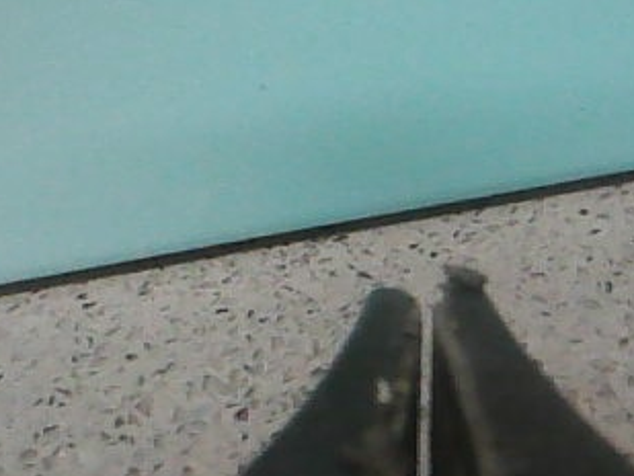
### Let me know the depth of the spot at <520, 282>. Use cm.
18.7 cm

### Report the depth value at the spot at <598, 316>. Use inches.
7.0 in

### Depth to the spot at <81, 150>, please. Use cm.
18.2 cm

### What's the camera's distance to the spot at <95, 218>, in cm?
19.4 cm

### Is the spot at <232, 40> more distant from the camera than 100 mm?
yes

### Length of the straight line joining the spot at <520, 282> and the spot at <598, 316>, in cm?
1.6 cm

